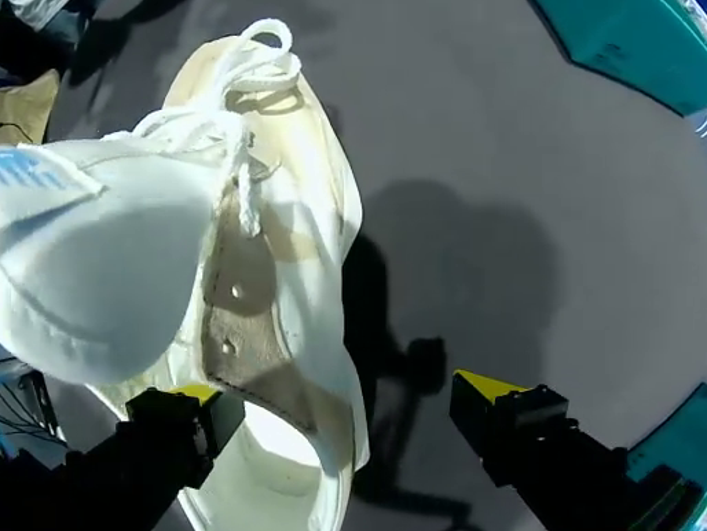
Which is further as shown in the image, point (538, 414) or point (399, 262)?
point (399, 262)

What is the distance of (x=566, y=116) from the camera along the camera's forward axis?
0.17 m

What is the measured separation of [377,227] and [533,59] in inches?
8.42

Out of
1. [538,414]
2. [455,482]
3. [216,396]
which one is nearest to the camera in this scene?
[538,414]

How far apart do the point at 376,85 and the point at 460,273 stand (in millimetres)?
136

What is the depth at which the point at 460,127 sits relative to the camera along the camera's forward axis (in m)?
0.17

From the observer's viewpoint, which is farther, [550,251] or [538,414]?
[550,251]

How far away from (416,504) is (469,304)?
15.9cm

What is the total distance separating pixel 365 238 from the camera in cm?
17.0

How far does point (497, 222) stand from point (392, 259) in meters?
0.07

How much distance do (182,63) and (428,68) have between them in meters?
0.21

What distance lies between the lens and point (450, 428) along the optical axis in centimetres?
16.5

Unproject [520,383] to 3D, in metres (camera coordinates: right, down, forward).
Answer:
(0.115, 0.080, 0.164)

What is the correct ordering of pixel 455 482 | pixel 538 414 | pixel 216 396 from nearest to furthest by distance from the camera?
1. pixel 538 414
2. pixel 216 396
3. pixel 455 482

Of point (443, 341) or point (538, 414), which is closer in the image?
point (538, 414)

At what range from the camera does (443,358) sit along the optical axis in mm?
167

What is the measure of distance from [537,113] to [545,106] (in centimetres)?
1.5

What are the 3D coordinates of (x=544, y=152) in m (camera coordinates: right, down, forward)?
(0.140, -0.084, 0.169)

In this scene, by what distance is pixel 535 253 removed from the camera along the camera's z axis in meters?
0.17

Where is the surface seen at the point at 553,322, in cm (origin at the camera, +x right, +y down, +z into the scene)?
(13.9, 3.9, 16.5)

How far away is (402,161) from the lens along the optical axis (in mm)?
171

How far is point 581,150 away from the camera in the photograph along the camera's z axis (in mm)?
168

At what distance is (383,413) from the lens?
0.17 metres
